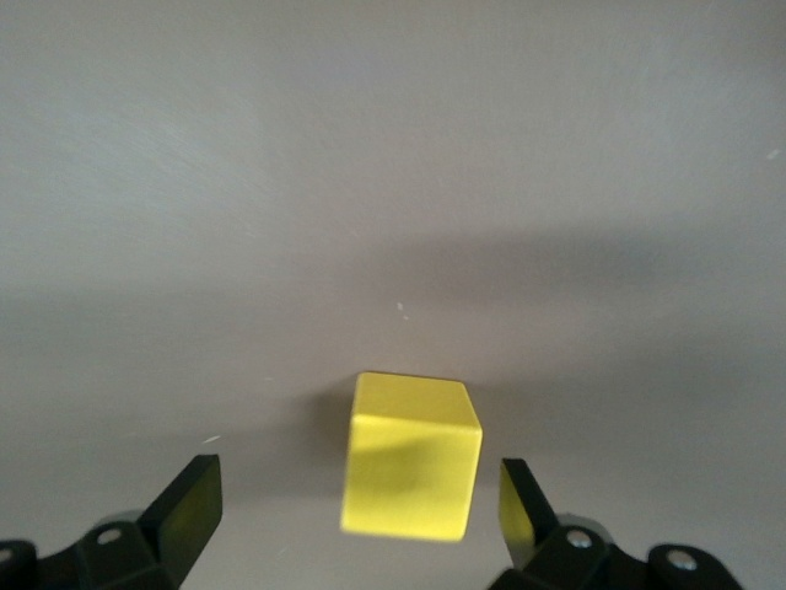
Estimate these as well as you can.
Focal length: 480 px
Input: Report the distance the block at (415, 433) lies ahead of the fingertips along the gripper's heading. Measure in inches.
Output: 0.6 in
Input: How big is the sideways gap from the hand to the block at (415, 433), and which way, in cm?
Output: right: 1.8 cm
